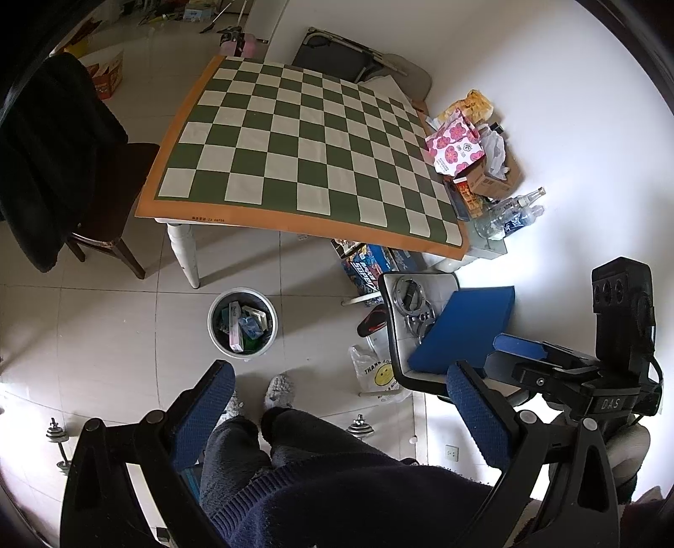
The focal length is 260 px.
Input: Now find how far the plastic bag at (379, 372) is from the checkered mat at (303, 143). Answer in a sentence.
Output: The checkered mat at (303, 143) and the plastic bag at (379, 372) sit about 1012 mm from each other.
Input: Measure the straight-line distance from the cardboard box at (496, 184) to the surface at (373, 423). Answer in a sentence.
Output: The cardboard box at (496, 184) and the surface at (373, 423) are 1213 mm apart.
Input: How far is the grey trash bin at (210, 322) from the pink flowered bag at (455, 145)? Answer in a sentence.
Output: In the real scene, the grey trash bin at (210, 322) and the pink flowered bag at (455, 145) are separated by 996 mm, point to point.
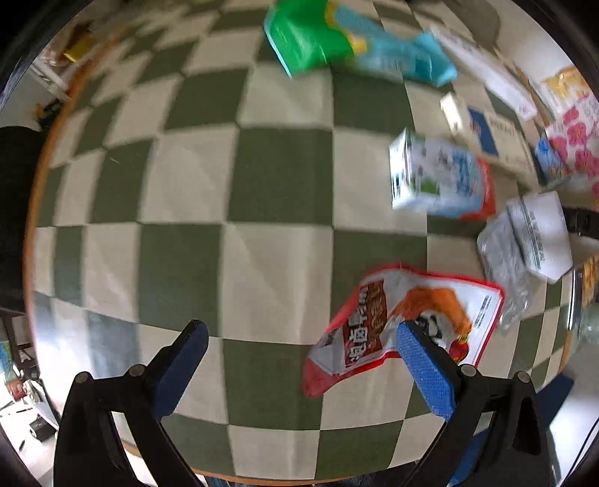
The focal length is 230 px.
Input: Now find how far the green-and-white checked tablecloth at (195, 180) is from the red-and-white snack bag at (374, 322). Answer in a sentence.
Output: The red-and-white snack bag at (374, 322) and the green-and-white checked tablecloth at (195, 180) sit about 154 mm from each other.
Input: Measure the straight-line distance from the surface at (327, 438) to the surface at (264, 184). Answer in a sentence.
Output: The surface at (327, 438) and the surface at (264, 184) are 191 mm apart.
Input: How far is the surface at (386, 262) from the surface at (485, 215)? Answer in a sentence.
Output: In the real scene, the surface at (386, 262) and the surface at (485, 215) are separated by 105 mm, point to point.
